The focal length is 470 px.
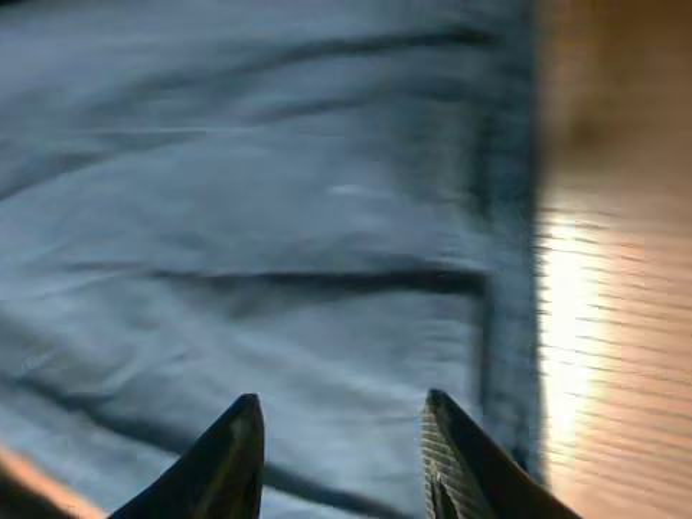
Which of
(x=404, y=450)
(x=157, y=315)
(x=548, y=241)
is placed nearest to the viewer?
(x=548, y=241)

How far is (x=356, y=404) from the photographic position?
0.601 feet

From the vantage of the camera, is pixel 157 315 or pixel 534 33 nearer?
pixel 534 33

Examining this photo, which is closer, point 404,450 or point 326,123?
point 326,123

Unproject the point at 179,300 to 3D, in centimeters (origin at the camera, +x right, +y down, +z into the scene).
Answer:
(-7.2, 1.8, 20.2)

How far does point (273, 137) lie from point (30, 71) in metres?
0.11

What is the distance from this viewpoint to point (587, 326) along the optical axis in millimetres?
129

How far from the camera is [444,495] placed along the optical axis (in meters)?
0.08

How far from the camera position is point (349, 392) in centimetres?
18.2

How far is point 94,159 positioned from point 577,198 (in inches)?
6.86

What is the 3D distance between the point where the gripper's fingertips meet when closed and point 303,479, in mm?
148

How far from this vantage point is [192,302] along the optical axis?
0.20m

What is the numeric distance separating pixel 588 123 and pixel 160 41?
4.95 inches

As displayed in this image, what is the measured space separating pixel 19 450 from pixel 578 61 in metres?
0.49

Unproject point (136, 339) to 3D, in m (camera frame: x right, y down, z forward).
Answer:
(-0.105, 0.040, 0.232)

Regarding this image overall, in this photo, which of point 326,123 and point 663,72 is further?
point 326,123

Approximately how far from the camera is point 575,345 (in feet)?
0.44

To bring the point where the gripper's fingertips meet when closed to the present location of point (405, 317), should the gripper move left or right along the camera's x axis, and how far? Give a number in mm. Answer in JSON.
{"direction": "right", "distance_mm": 21}

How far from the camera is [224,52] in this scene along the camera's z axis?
13.8 cm

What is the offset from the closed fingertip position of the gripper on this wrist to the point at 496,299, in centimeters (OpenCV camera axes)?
(4.5, -2.3, 4.2)

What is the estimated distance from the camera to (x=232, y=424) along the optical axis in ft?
0.25

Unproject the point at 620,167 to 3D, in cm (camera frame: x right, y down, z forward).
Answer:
(6.3, -2.1, 10.8)

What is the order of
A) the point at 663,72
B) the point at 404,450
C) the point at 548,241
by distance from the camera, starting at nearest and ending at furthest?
1. the point at 663,72
2. the point at 548,241
3. the point at 404,450

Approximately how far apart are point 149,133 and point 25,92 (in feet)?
0.21

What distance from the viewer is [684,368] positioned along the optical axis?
0.403 feet

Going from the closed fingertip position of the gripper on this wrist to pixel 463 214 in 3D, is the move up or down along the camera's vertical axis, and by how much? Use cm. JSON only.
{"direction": "up", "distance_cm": 4.7}
